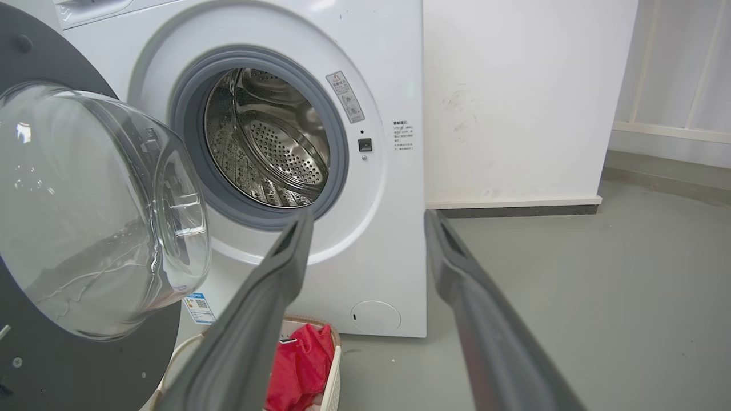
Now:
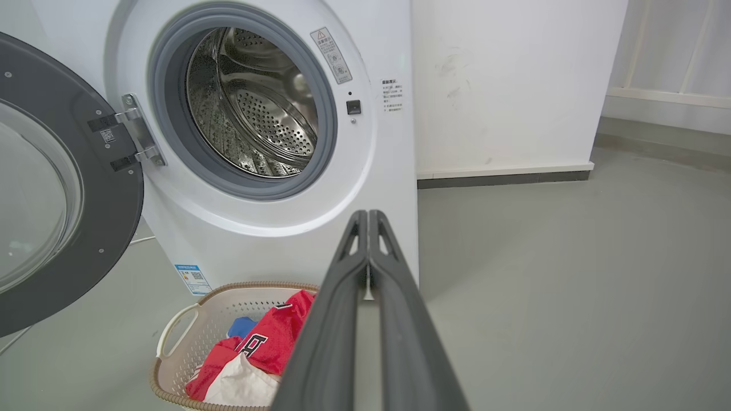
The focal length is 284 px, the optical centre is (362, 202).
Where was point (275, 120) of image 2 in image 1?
[286, 149]
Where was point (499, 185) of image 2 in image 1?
[506, 217]
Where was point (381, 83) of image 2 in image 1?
[393, 124]
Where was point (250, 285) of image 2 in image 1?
hidden
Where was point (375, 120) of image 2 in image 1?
[386, 157]
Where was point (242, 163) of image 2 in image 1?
[252, 191]
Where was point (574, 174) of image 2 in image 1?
[582, 208]
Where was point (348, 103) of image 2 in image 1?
[360, 140]
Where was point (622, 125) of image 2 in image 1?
[628, 159]
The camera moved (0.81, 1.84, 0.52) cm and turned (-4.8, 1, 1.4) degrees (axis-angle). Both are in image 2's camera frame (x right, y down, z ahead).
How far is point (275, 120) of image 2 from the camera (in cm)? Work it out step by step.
Same point in image 1: (286, 149)
Lens distortion: small
Without the rotation = (286, 149) rotated by (4.8, -1, -1.4) degrees = (278, 126)
Parallax in y = 126 - 120 = 6 px, too small to triangulate
Depth by eye ≈ 87.6 cm
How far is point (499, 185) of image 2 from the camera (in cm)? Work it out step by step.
Same point in image 1: (506, 217)
Lens distortion: small
Without the rotation = (506, 217) rotated by (4.8, -1, -1.4) degrees = (500, 190)
Parallax in y = 190 - 185 = 5 px, too small to triangulate
Depth by eye ≈ 112.9 cm
